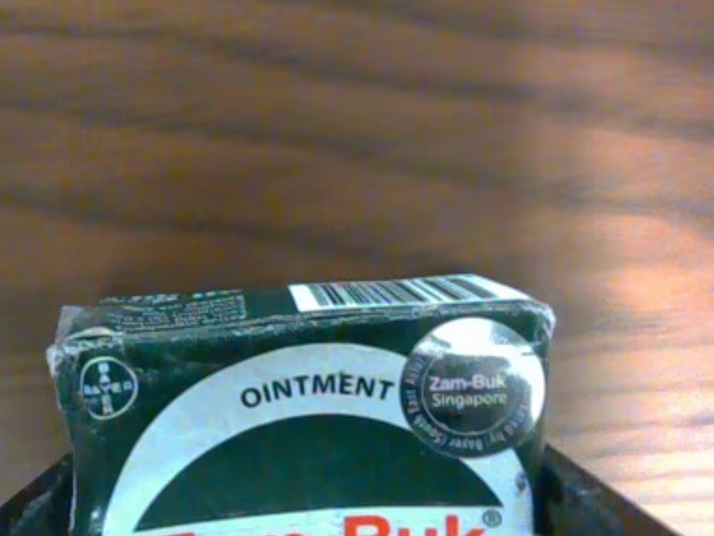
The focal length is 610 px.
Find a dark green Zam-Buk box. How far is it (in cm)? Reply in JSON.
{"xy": [304, 420], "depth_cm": 7.2}
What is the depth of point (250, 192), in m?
0.095
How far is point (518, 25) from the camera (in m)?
0.095
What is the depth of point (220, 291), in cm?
9.7
